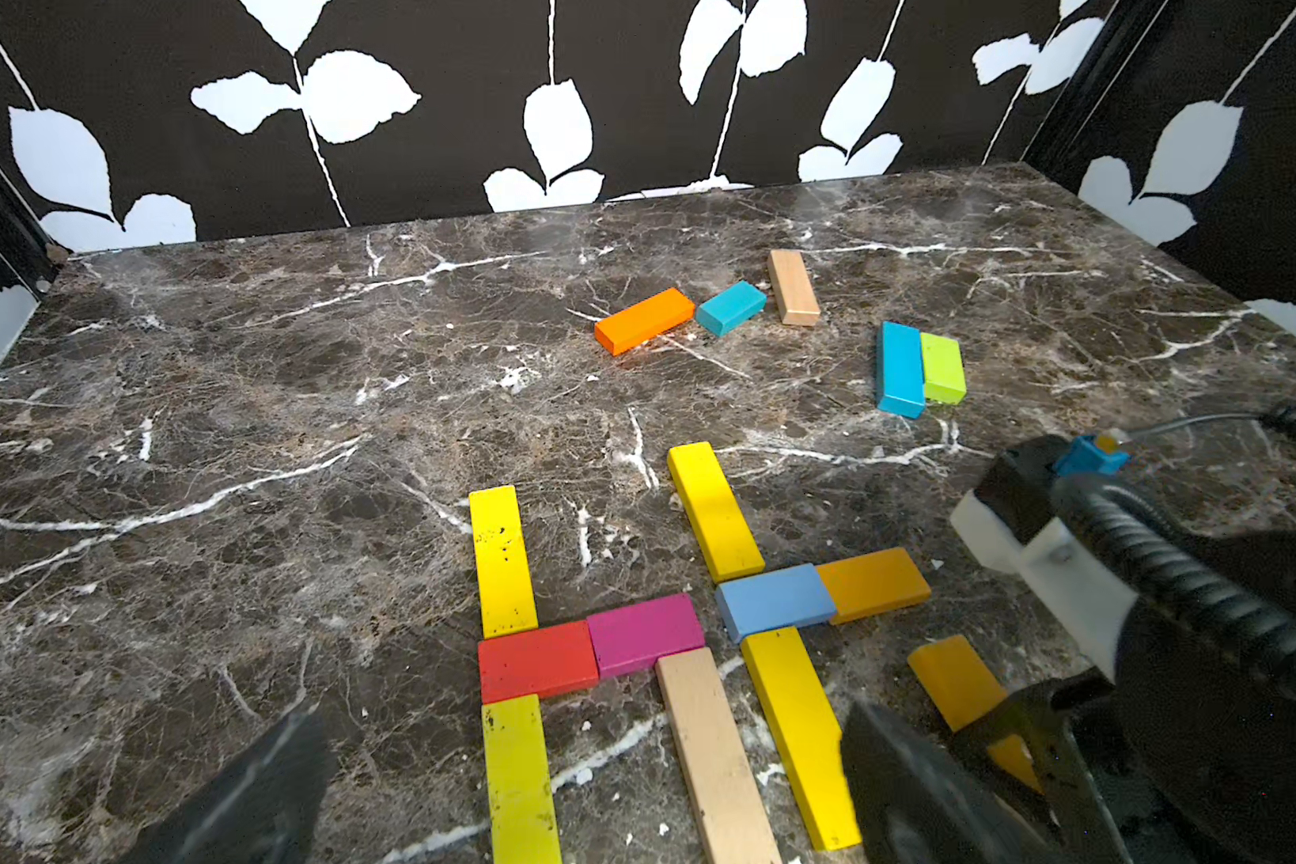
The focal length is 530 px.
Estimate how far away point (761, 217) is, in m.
0.591
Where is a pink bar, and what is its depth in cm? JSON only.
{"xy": [646, 631], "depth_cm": 28.8}
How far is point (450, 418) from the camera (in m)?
0.397
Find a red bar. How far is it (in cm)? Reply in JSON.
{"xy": [535, 661], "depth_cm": 27.7}
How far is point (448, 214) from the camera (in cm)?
61.4
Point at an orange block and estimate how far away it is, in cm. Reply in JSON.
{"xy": [656, 315], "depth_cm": 46.0}
